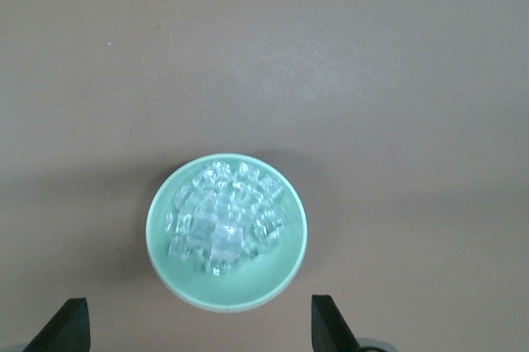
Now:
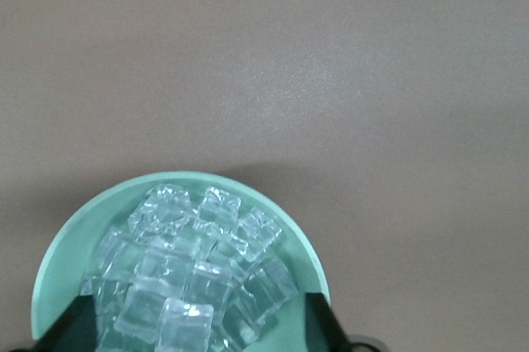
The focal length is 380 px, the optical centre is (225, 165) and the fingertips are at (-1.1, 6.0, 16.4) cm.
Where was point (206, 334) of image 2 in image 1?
[238, 245]
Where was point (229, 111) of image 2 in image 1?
[253, 117]
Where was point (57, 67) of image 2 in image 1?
[148, 88]
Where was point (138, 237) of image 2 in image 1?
[199, 190]
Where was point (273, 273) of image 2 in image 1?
[275, 213]
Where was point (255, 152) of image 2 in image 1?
[268, 142]
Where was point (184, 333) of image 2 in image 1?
[225, 244]
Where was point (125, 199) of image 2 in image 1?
[193, 169]
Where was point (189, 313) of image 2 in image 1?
[228, 233]
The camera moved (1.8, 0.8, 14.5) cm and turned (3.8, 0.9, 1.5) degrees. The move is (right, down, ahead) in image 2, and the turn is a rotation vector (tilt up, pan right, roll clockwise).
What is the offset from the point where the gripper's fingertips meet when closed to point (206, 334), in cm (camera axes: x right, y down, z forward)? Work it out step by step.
Same point in image 1: (238, 245)
Lens distortion: small
Without the rotation = (238, 245) rotated by (-3.8, -0.9, -1.5) degrees = (235, 271)
Disparity in y = 271 - 334 = -63 px
Pixels from centre = 271 - 165 = 106 px
Depth = (focal length · move down - pixels from centre · move ahead) / disparity = (380 · 0.8 - 106 · 14.5) / (-63) = (304 - 1537) / (-63) = -1233 / (-63) = 19.6 cm
Right of the camera = (x - centre x) · depth / focal length = (206 - 225) · 19.6 / 380 = -1.0 cm
Down from the camera = (y - centre y) · depth / focal length = (334 - 165) · 19.6 / 380 = 8.7 cm
Offset = (right, down, depth) - fingertips = (-1.0, 8.7, 19.6) - (-1.1, 6.0, 16.4) = (0.1, 2.7, 3.2) cm
Between the fingers? no
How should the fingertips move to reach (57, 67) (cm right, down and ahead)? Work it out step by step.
Same point in image 1: (148, 88)
Lens distortion: small
Without the rotation = (148, 88) rotated by (-3.8, -0.9, -1.5) degrees = (141, 116)
Disparity in x = 141 - 57 = 84 px
Pixels from centre = 141 - 225 = -84 px
Depth = (focal length · move right - pixels from centre · move ahead) / disparity = (380 · 1.8 - (-84) · 14.5) / 84 = (684 - (-1218)) / 84 = 1902 / 84 = 22.6 cm
Right of the camera = (x - centre x) · depth / focal length = (57 - 225) · 22.6 / 380 = -10.0 cm
Down from the camera = (y - centre y) · depth / focal length = (67 - 165) · 22.6 / 380 = -5.8 cm
Offset = (right, down, depth) - fingertips = (-10.0, -5.8, 22.6) - (-1.1, 6.0, 16.4) = (-8.9, -11.8, 6.2) cm
Between the fingers? no
